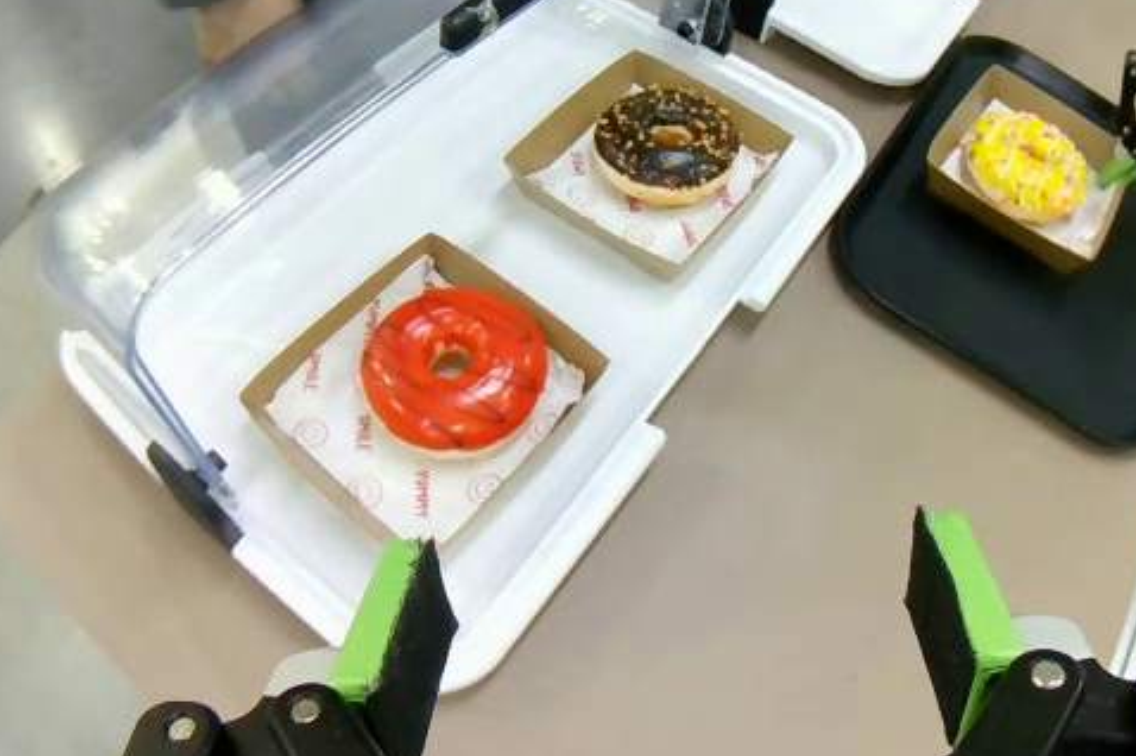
The chocolate donut seen at (664, 143) has a width of 9 cm.
The camera sees the black tray seen at (1092, 343) at a depth of 53 cm.
A string stretched from the chocolate donut seen at (664, 143) to the black tray seen at (1092, 343) would measure 32 cm.
The distance between the camera and the chocolate donut seen at (664, 143) comes out to 54 cm.
